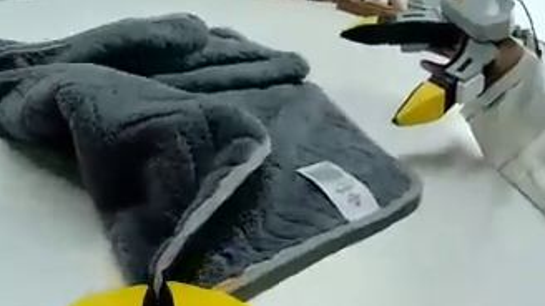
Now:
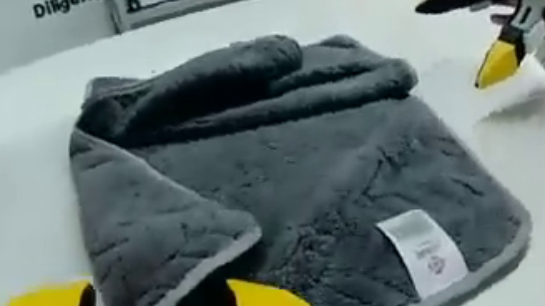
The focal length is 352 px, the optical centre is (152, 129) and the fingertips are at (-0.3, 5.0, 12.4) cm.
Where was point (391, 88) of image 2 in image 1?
[291, 76]
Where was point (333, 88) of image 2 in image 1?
[239, 69]
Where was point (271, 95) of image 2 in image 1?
[186, 68]
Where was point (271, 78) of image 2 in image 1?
[187, 53]
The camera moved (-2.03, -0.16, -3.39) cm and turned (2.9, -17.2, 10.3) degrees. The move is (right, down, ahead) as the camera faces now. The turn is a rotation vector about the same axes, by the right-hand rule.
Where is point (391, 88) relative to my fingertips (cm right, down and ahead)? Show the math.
Same point in image 1: (291, 76)
Lens distortion: too large to triangulate
Depth ≈ 25.6 cm
Right of the camera ≈ 21.0 cm
Down from the camera ≈ -3.5 cm
Offset = (right, down, depth) - fingertips = (21.0, -3.5, 25.6) - (-0.3, 5.0, 12.4) = (21.3, -8.5, 13.2) cm
Between the fingers? no
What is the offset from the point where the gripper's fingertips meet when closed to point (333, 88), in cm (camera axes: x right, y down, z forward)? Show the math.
Same point in image 1: (239, 69)
Lens distortion: too large to triangulate
Depth ≈ 28.2 cm
Right of the camera ≈ 16.1 cm
Down from the camera ≈ -3.6 cm
Offset = (right, down, depth) - fingertips = (16.1, -3.6, 28.2) - (-0.3, 5.0, 12.4) = (16.4, -8.6, 15.8) cm
Between the fingers? no
